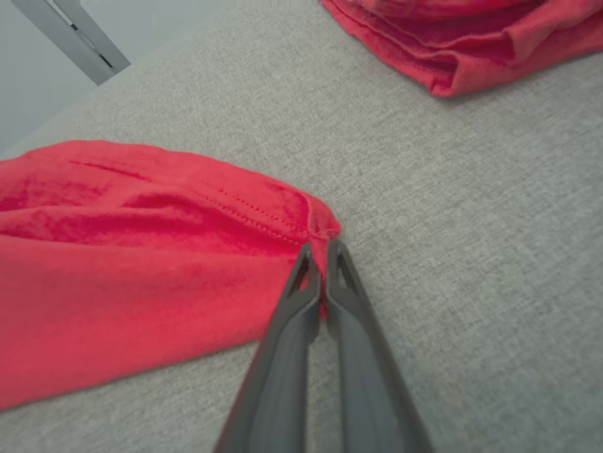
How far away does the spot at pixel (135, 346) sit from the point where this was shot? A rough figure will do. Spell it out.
Eleven centimetres
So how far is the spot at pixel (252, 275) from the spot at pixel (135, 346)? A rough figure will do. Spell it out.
Five centimetres
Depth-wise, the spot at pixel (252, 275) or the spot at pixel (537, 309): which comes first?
The spot at pixel (537, 309)
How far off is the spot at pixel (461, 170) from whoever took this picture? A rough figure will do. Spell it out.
Eleven centimetres
